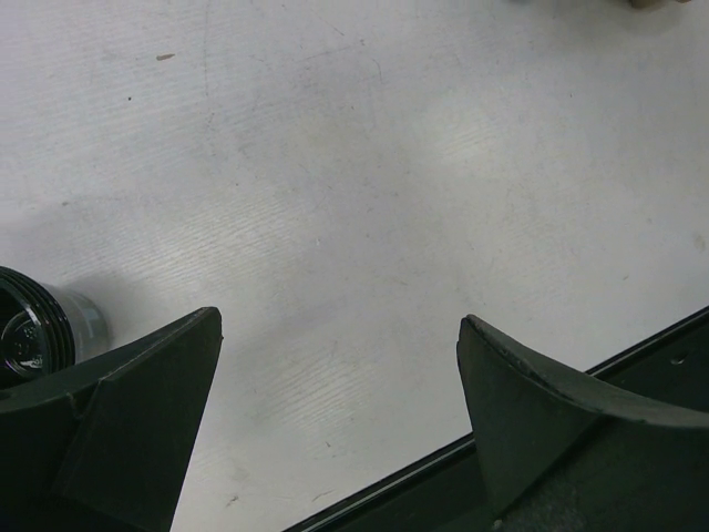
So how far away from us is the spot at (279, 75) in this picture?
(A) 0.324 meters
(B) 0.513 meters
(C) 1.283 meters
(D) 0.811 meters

A

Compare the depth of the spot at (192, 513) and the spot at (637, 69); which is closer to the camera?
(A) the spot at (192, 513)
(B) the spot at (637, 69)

A

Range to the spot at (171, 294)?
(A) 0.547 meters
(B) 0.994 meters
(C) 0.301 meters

C

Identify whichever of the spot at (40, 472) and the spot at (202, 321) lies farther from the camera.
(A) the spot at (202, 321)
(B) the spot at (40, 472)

A

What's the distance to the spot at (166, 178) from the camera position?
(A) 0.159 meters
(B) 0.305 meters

B

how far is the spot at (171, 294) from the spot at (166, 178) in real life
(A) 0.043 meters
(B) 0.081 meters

B

